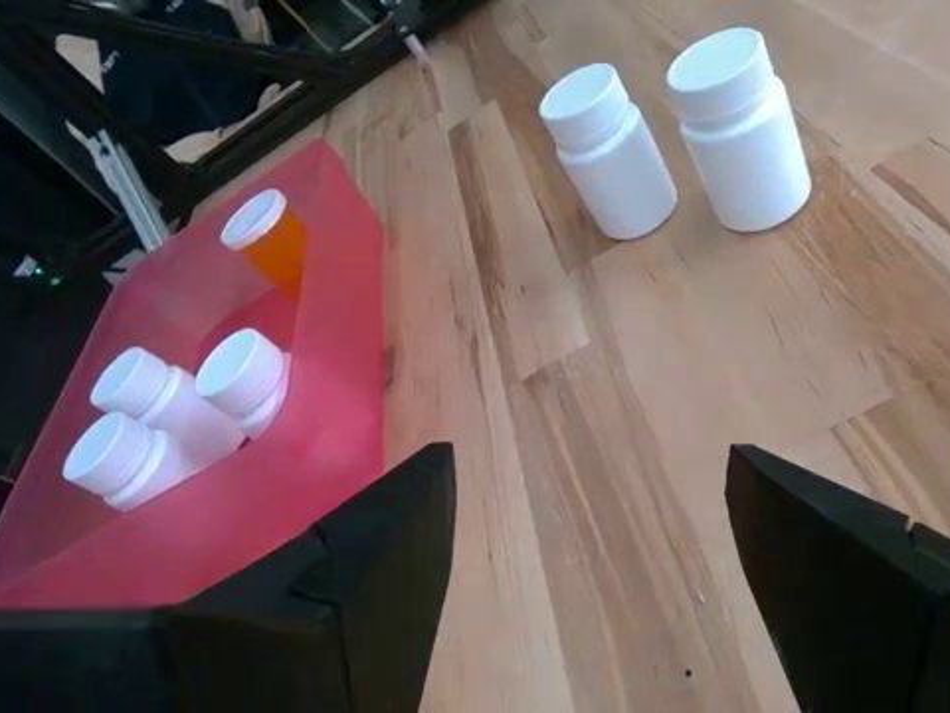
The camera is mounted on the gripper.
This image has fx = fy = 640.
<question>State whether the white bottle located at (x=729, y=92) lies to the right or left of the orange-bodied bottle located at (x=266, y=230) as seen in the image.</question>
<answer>right</answer>
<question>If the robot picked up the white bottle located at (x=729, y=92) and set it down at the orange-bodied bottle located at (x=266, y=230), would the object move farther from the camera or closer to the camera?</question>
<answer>farther</answer>
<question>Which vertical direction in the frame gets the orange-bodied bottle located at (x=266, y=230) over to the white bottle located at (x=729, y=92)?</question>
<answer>up</answer>
